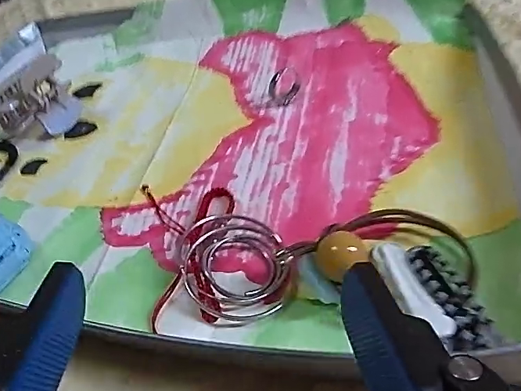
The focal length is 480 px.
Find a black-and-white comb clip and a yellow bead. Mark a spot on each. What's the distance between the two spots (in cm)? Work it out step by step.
Black-and-white comb clip: at (432, 294), depth: about 15.1 cm
Yellow bead: at (342, 247), depth: about 16.4 cm
Offset in the image plane: about 3.5 cm
Depth offset = 16.4 - 15.1 = 1.3 cm
Straight-line distance = sqrt(offset in the image plane^2 + depth offset^2) = sqrt(3.5^2 + 1.3^2) = 3.7 cm
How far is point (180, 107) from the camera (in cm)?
29.5
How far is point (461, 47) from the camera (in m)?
0.271
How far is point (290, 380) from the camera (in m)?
0.150
